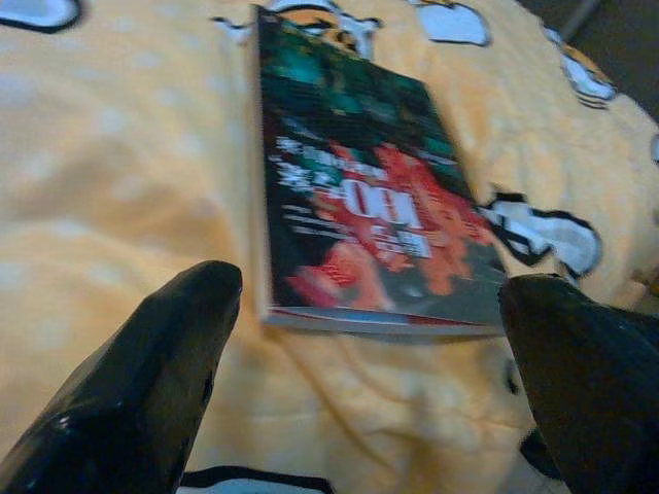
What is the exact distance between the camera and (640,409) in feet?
0.190

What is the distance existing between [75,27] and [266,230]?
12.5 cm

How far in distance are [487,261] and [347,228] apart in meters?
0.087

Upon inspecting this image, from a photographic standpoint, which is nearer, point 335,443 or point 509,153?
point 335,443

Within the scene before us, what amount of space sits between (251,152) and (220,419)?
4.39 inches

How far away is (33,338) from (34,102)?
0.088 meters

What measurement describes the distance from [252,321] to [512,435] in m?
0.157

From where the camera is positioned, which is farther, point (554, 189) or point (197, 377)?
point (554, 189)

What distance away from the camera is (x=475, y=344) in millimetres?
214

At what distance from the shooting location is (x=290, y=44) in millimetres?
248

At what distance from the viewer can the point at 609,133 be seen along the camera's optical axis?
434 mm

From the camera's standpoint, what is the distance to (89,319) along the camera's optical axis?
0.138m

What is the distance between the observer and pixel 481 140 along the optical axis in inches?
11.43

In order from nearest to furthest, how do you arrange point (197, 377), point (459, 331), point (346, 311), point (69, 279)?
point (197, 377) < point (69, 279) < point (346, 311) < point (459, 331)

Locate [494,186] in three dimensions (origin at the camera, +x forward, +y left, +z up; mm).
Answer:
(266, -104, 38)

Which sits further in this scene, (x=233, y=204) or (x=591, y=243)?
(x=591, y=243)

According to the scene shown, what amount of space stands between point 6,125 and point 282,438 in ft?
0.507

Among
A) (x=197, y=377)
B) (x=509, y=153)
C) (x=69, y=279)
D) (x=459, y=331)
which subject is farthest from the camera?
(x=509, y=153)

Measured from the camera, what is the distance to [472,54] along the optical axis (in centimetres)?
39.1

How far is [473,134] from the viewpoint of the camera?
0.952ft

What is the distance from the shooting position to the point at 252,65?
22.3 centimetres

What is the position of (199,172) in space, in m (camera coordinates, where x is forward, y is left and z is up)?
(0.170, 0.055, 0.030)

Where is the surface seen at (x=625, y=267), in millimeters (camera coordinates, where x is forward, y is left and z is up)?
(368, -261, -18)
